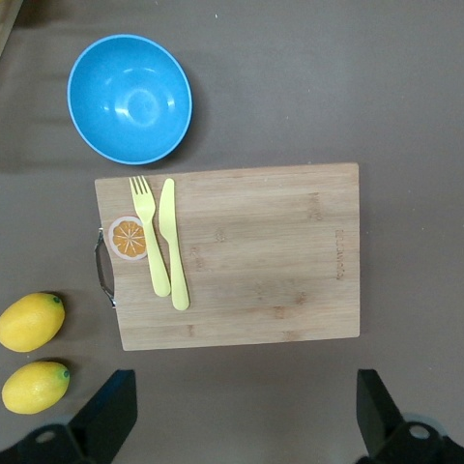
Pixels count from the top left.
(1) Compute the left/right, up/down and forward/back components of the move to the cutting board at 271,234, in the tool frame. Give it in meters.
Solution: Move the gripper 0.010 meters to the right, 0.036 meters up and 0.321 meters forward.
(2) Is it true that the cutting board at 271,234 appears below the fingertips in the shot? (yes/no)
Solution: No.
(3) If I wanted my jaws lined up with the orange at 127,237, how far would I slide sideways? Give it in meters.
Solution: That's 0.173 meters to the left.
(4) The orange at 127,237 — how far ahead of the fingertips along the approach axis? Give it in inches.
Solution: About 12.3 inches.
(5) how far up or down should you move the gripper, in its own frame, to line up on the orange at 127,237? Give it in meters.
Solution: In the tool frame, the vertical correction needed to align with the orange at 127,237 is 0.033 meters up.
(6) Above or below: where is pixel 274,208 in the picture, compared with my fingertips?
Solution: Pixel 274,208 appears above the fingertips in the picture.
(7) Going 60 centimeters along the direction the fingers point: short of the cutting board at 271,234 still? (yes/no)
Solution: No
